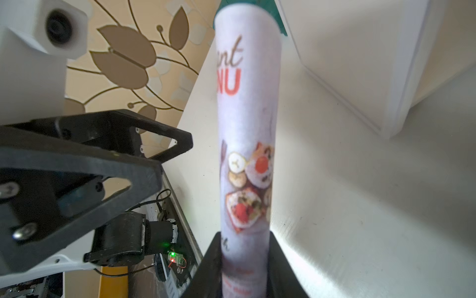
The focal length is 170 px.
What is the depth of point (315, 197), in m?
0.21
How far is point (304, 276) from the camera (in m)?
0.20
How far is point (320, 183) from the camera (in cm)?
21.1
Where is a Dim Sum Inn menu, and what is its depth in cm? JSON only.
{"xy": [247, 33], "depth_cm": 6.2}
